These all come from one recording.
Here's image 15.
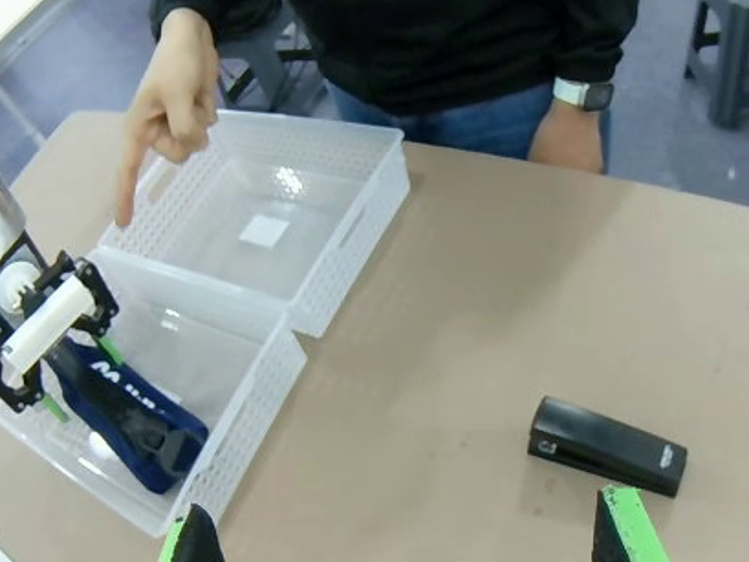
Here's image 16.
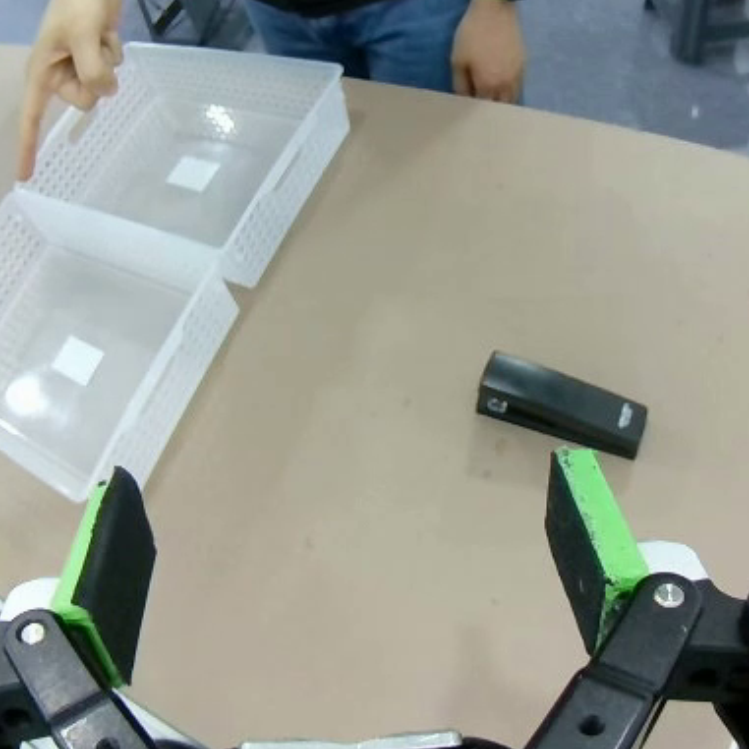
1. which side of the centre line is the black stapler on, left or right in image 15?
Right
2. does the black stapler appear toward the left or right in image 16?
Right
